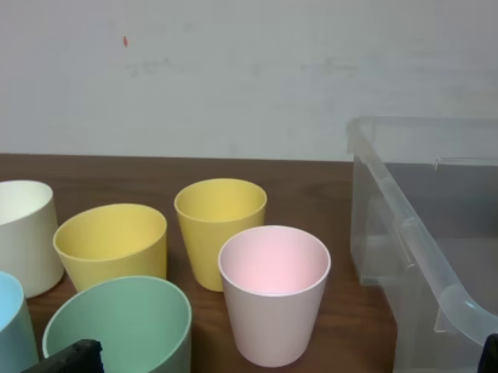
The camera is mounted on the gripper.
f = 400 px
Which way in the image should the pink cup at pixel x=274, y=256 be dragged so it ends up nearer the mint cup at pixel x=131, y=314, left or right? left
Suppose a fan blew on the mint cup at pixel x=131, y=314 from the side that faces the centre of the picture. Which way would it get pushed, left or right? left
